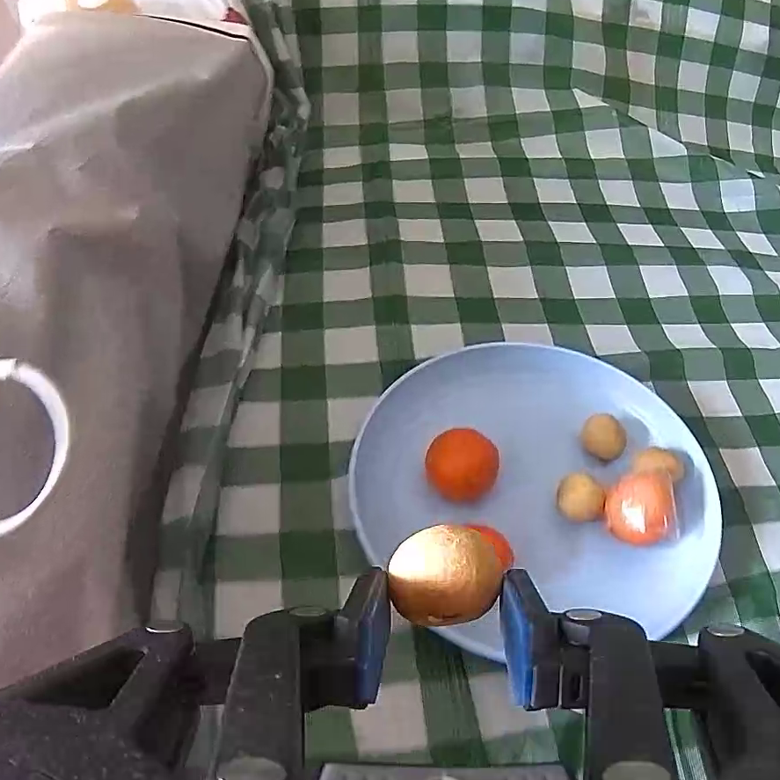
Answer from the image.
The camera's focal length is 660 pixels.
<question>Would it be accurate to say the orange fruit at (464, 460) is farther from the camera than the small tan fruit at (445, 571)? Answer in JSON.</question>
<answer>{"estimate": "yes"}</answer>
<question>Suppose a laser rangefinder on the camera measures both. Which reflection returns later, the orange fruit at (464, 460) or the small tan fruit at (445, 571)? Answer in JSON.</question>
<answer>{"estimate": "the orange fruit"}</answer>
